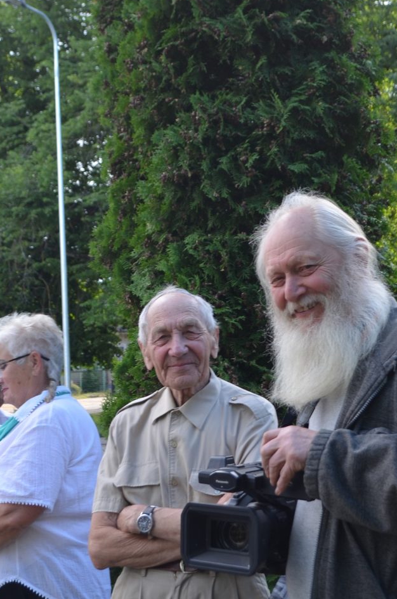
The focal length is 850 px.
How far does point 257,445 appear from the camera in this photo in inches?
108

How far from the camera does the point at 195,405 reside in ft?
9.27

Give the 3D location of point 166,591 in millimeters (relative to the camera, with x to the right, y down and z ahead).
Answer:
(-99, 898, 2615)

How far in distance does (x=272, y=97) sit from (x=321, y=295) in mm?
2640

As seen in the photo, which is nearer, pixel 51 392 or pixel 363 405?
pixel 363 405

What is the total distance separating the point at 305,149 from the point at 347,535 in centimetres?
303

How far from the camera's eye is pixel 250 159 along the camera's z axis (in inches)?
176

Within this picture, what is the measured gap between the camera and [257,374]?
4525 mm

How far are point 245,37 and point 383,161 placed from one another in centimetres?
105

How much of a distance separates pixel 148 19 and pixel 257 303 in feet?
5.64

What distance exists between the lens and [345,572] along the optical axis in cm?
190

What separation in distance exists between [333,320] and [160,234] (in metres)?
2.64

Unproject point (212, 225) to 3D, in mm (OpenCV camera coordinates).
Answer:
(77, -402, 4634)

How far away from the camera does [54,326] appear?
3.75 metres

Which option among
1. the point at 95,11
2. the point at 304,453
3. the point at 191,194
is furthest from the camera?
the point at 95,11

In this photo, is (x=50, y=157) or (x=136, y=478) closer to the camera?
(x=136, y=478)

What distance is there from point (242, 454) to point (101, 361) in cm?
2172

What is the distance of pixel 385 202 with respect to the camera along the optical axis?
483 centimetres

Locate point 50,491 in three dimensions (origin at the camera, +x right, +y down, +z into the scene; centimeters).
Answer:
(-56, 73, 319)

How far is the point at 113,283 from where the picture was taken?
5.15 meters

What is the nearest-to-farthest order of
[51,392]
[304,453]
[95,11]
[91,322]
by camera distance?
1. [304,453]
2. [51,392]
3. [95,11]
4. [91,322]

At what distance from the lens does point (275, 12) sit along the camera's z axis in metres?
4.58

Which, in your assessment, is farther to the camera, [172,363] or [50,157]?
[50,157]
